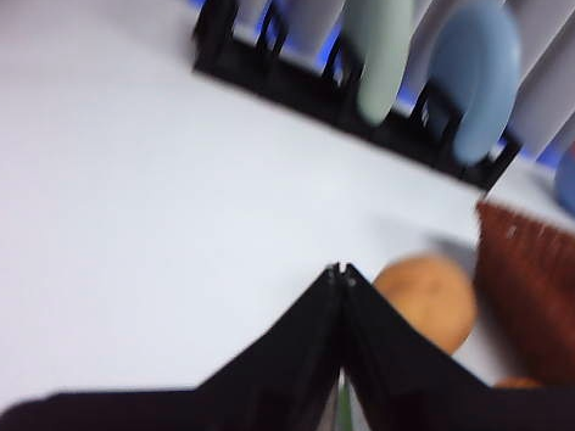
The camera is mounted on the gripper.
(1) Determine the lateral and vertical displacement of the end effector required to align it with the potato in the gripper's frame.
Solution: right by 2.0 inches / down by 4.2 inches
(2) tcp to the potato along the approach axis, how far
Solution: 6.1 inches
